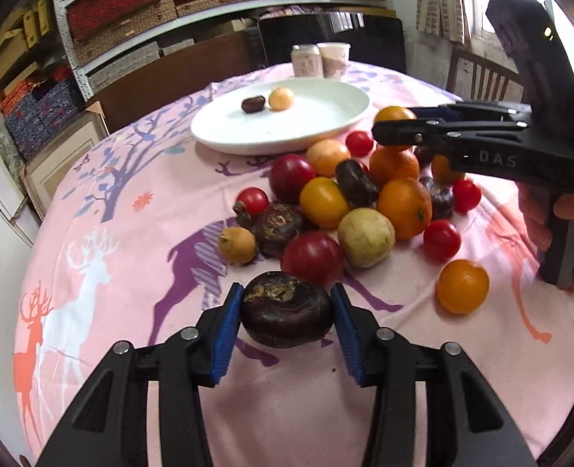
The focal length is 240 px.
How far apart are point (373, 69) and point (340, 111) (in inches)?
12.16

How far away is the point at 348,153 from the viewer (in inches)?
8.53

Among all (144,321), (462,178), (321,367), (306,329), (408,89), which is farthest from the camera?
(408,89)

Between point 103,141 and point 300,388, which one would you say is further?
point 103,141

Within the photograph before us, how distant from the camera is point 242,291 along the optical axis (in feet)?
0.382

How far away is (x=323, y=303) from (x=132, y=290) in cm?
16.9

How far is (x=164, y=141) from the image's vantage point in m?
0.353

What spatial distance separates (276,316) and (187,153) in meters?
0.287

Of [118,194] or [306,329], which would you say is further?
[118,194]

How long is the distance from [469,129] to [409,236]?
8.9 cm

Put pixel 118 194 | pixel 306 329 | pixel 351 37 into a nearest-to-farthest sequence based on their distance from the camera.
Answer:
1. pixel 306 329
2. pixel 118 194
3. pixel 351 37

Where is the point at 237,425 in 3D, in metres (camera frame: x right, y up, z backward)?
(-0.029, -0.113, -0.103)

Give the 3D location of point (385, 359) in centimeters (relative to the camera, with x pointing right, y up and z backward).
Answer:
(3.2, -4.1, -6.5)

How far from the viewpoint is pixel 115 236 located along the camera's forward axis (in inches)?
8.56

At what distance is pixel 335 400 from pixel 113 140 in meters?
0.641

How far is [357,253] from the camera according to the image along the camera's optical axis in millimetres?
134

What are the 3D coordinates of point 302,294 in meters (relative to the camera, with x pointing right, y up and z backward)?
(0.007, -0.028, -0.108)

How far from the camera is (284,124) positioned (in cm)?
30.4

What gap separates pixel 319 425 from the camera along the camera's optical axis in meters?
0.099

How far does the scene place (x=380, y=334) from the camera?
0.074 metres

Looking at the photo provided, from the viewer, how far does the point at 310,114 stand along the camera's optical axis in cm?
31.8

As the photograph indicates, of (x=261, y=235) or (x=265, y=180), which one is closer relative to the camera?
(x=261, y=235)

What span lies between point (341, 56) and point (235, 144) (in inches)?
14.70
